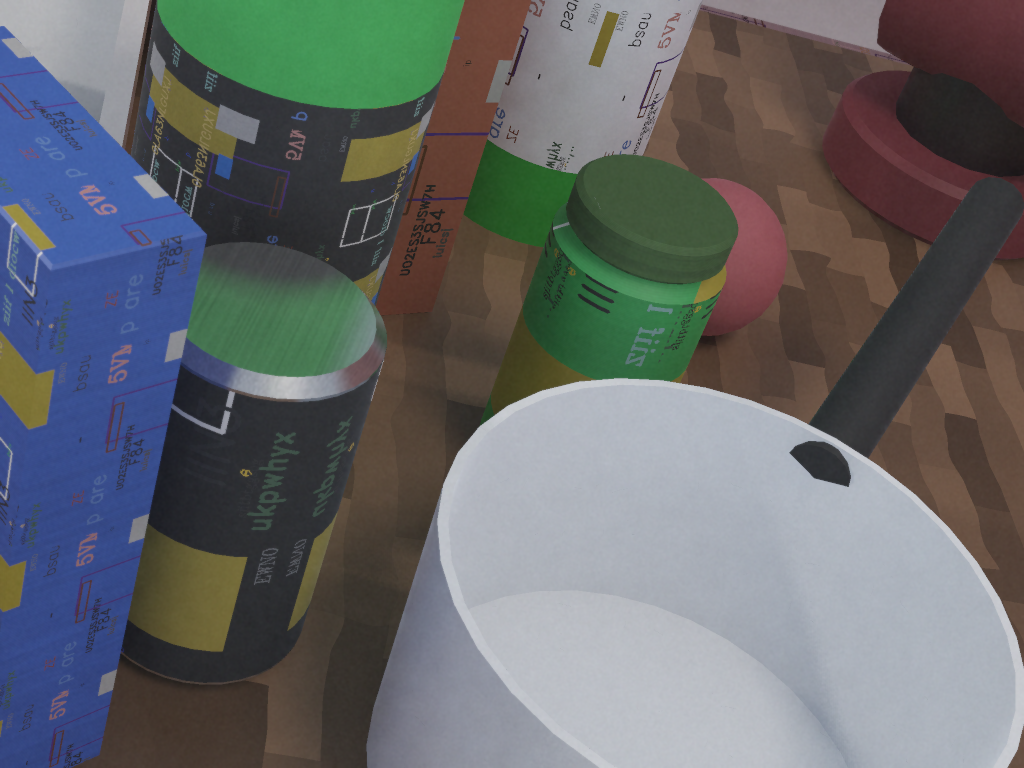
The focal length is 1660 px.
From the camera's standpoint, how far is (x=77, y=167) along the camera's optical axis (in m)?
0.364

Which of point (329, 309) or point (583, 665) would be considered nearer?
point (329, 309)

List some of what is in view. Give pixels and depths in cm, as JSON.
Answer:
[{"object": "jar", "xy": [620, 280], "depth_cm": 54.1}]

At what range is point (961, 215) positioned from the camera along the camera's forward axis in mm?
614

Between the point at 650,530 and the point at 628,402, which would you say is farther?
the point at 650,530

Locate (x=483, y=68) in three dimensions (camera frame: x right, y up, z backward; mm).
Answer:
(-10, 114, -602)

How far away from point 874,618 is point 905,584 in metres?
0.019

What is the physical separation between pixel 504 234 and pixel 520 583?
22.2cm

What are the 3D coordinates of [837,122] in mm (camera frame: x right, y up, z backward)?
(170, 137, -868)

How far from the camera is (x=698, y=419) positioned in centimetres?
52.7

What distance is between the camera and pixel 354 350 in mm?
443

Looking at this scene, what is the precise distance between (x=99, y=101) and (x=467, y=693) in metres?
0.401

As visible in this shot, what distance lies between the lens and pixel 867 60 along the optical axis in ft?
3.277

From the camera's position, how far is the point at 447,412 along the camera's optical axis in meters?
0.631

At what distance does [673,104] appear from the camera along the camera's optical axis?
0.882 meters

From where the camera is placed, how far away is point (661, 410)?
0.523m

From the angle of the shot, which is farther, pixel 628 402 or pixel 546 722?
pixel 628 402

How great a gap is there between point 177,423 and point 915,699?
9.51 inches
